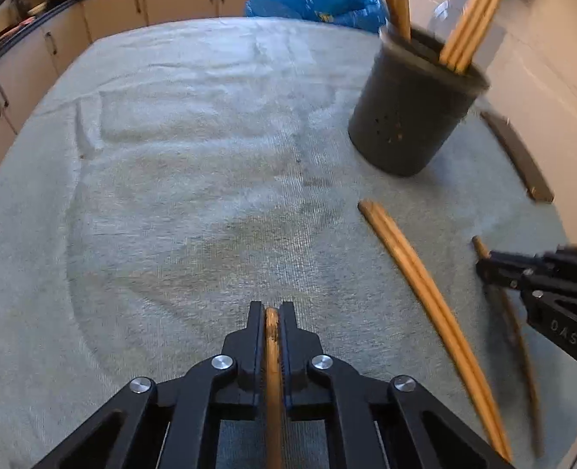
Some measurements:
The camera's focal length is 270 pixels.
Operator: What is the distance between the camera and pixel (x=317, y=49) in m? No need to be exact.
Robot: Approximately 0.28 metres.
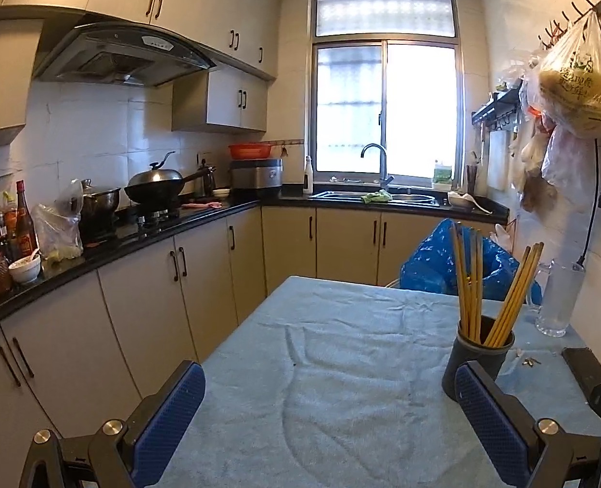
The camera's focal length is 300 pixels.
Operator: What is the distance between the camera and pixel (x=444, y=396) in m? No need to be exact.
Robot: Approximately 0.32 metres.
